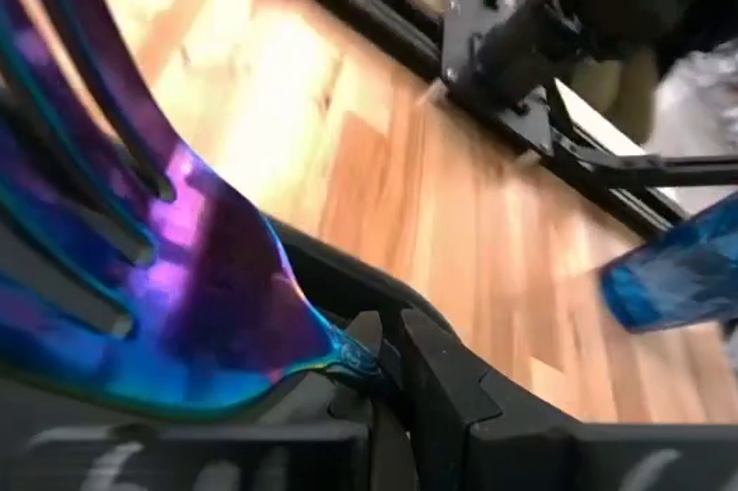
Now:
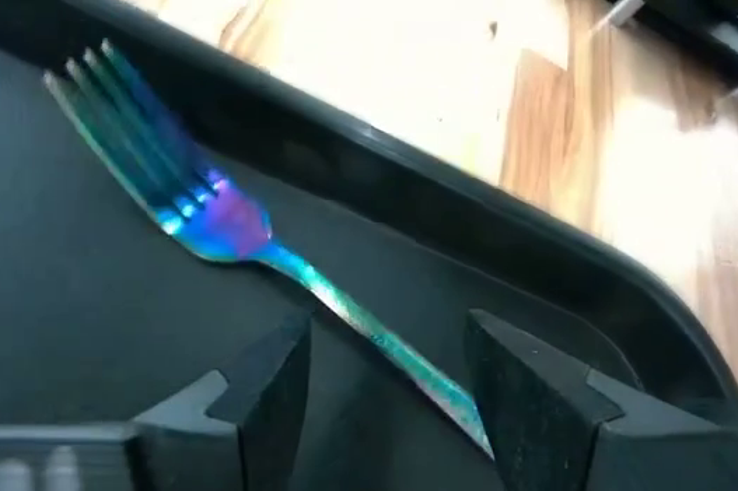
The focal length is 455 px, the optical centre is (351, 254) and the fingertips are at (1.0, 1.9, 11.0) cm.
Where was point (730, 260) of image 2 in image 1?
[501, 290]
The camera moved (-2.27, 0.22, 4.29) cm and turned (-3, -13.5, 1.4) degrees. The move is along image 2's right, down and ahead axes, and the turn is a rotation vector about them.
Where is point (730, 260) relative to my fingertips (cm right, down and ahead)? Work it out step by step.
Match in image 1: (501, 290)
Lens distortion: small
Without the rotation = (501, 290) rotated by (3, 13.5, -1.4) degrees = (633, 263)
Shift in x = 633 - 730 = -97 px
Pixels from centre = 633 - 351 = 282 px
Depth = (focal length * move right - pixels from centre * move ahead) / shift = (455 * (-2.27) - 282 * 4.29) / (-97) = (-1032.85 - 1209.78) / (-97) = -2242.63 / (-97) = 23.1 cm
Right of the camera ~ 19.5 cm
Down from the camera ~ 0.4 cm
From the fingertips = (right, down, depth) - fingertips = (19.5, 0.4, 23.1) - (1.0, 1.9, 11.0) = (18.5, -1.5, 12.1) cm
Between the fingers? no
